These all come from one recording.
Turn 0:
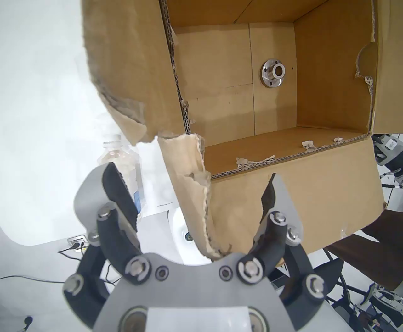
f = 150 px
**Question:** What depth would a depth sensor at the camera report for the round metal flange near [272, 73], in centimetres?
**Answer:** 29.9

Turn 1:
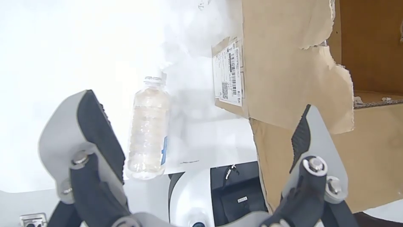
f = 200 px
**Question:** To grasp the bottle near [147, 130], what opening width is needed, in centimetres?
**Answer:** 6.0

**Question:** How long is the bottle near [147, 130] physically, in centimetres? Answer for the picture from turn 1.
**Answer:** 16.8

